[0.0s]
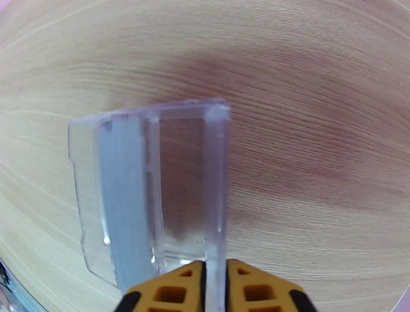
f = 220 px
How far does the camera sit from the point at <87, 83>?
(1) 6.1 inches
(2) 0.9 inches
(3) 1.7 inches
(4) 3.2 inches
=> 1
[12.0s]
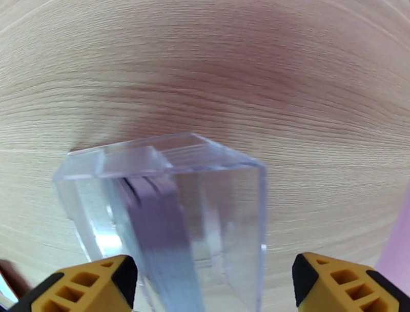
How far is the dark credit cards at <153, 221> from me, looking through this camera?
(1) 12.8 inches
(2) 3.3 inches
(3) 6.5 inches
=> 2
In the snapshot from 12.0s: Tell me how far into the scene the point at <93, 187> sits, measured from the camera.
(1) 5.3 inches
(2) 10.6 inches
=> 1
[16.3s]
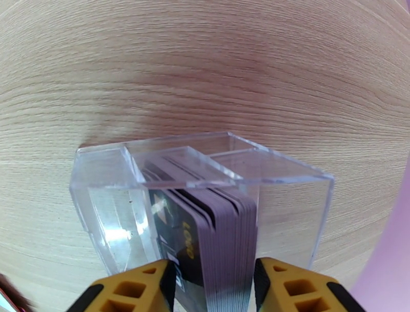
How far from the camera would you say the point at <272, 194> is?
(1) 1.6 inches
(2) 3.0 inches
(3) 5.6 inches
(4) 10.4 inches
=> 3
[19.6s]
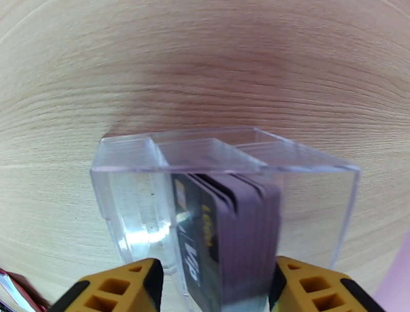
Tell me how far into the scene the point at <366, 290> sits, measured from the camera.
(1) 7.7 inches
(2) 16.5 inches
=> 1
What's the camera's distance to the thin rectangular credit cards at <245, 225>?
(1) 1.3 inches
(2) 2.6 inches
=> 2
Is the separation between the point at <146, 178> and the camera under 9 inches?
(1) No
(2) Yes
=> 2
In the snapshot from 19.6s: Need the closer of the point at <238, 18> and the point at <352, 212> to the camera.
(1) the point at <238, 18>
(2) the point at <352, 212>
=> 1
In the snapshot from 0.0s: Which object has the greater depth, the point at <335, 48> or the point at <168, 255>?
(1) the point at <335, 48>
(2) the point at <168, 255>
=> 2
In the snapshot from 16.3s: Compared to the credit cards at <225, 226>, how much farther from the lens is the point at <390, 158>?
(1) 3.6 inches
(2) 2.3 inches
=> 1
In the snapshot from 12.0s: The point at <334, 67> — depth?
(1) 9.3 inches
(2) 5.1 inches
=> 2
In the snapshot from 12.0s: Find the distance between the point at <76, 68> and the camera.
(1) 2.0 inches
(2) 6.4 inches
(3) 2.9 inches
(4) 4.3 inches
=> 4
